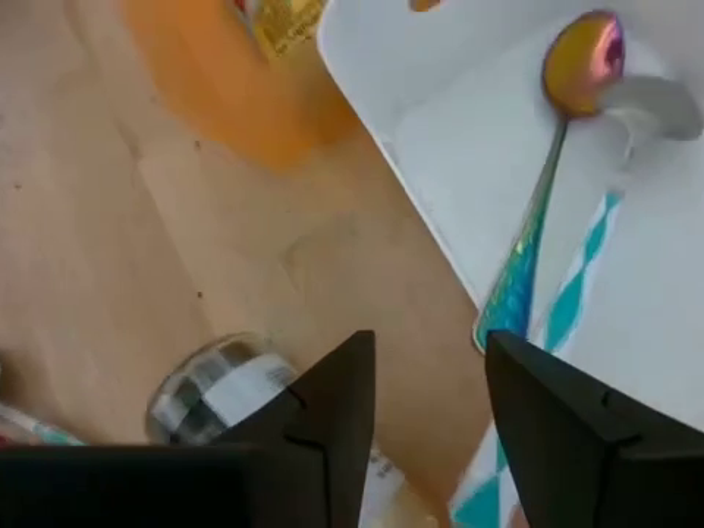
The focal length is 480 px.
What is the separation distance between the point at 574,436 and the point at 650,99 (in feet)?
0.55

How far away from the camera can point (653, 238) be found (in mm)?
184

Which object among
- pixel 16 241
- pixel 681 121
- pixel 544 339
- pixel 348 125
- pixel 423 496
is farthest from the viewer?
pixel 16 241

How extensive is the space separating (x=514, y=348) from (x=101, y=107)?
0.29 metres

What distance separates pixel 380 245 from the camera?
0.731ft

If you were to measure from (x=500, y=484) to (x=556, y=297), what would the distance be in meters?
0.06

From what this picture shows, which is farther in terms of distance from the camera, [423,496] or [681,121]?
[423,496]

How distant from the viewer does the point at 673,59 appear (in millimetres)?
189

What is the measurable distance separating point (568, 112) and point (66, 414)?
0.28 metres

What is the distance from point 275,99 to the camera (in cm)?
25.5

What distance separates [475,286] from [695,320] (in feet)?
0.28

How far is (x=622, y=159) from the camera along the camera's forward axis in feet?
0.64

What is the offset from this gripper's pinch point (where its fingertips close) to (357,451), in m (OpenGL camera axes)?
(-0.017, -0.012, 0.030)

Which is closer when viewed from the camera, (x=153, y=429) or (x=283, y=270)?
(x=153, y=429)

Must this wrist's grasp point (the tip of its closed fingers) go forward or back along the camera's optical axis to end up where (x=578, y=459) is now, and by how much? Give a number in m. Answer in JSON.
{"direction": "back", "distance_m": 0.045}

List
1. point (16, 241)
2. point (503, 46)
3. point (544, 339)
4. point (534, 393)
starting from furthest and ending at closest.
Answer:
point (16, 241) > point (503, 46) > point (544, 339) > point (534, 393)

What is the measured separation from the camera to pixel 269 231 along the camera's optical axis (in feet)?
0.80

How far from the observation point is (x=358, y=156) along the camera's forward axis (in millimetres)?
237

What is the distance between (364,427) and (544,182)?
0.16 metres

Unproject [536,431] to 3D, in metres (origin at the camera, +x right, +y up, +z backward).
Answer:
(0.031, -0.028, -0.076)

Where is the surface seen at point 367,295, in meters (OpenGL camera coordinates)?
(0.008, -0.014, -0.219)

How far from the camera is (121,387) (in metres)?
0.25

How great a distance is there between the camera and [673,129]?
0.558 ft

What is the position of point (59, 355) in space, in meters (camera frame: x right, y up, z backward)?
(-0.156, -0.049, -0.262)

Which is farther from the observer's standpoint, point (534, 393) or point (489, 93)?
point (489, 93)

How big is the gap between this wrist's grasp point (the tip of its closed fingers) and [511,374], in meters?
0.03

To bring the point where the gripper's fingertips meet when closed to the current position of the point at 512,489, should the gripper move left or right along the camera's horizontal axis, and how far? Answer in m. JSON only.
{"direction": "right", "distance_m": 0.022}
